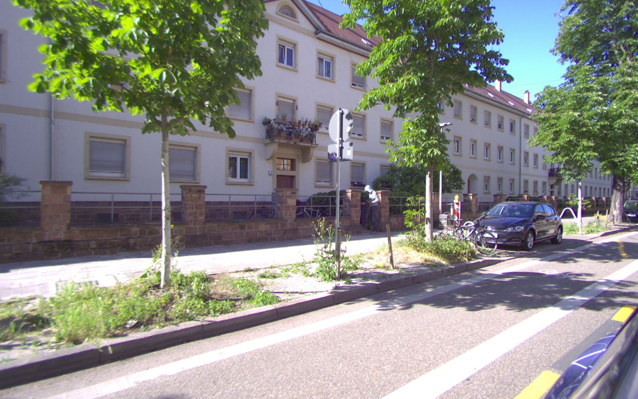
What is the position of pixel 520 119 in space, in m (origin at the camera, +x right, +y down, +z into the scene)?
(21.10, -8.12, 35.78)

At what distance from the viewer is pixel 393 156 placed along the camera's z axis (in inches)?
341

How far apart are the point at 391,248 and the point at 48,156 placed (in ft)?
39.3

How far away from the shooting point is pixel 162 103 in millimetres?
4537

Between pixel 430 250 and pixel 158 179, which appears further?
pixel 158 179

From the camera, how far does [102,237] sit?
754cm

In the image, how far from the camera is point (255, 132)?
16.6 metres

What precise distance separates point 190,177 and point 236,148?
8.24ft

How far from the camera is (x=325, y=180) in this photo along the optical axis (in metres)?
19.7

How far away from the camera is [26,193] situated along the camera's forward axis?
24.3 feet

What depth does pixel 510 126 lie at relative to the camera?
1357 inches

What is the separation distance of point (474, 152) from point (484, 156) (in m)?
1.24

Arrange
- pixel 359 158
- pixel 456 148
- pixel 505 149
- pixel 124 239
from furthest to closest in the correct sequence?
1. pixel 505 149
2. pixel 456 148
3. pixel 359 158
4. pixel 124 239

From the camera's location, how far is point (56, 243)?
7.01m

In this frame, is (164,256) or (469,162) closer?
(164,256)

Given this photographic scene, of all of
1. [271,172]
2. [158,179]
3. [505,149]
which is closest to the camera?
[158,179]

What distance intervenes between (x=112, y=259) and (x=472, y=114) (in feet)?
98.9

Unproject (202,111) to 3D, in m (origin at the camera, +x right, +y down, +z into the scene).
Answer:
(-1.85, -1.34, 5.32)

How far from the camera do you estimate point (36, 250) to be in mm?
6800

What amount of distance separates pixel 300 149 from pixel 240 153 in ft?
11.5

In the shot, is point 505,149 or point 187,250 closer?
point 187,250

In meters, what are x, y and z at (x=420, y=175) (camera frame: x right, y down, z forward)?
(5.87, -1.34, 19.64)

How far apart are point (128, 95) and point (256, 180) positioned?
12.2 metres
